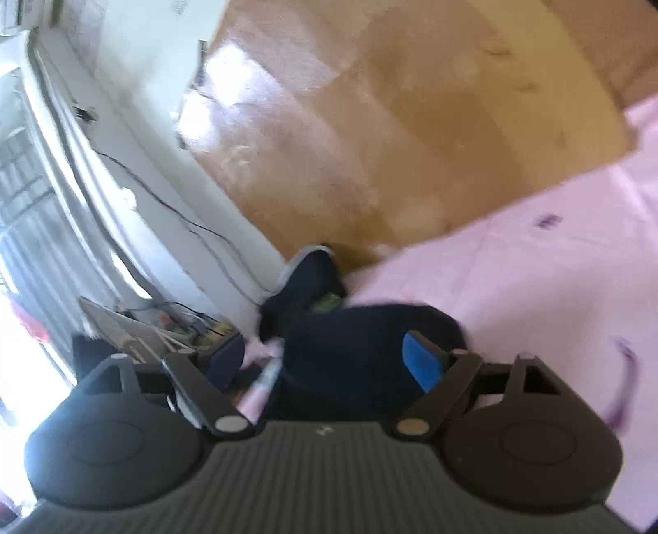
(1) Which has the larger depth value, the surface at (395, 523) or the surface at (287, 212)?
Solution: surface at (287, 212)
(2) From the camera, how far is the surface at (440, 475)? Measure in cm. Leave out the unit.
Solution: 4.2
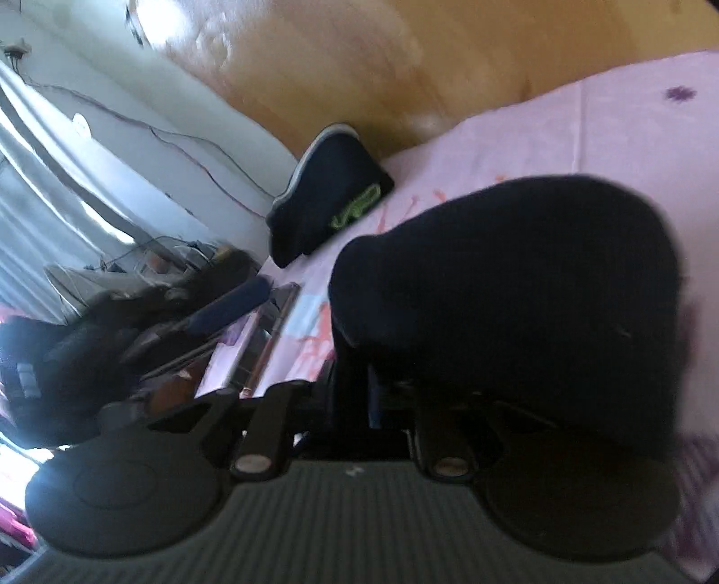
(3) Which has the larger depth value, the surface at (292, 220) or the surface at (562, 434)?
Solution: surface at (292, 220)
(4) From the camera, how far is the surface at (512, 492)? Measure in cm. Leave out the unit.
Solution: 5.0
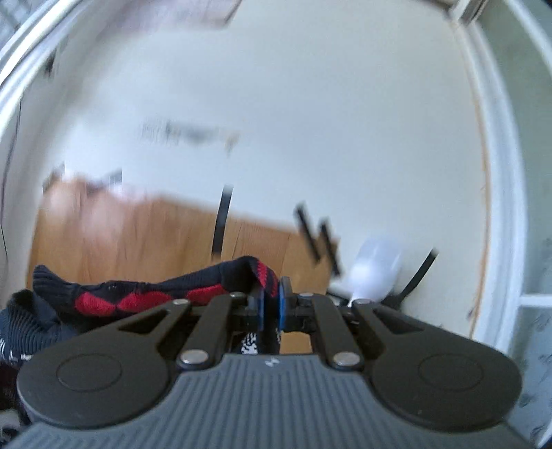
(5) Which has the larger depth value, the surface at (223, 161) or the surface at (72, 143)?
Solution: surface at (72, 143)
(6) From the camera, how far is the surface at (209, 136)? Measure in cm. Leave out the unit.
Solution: 44.8
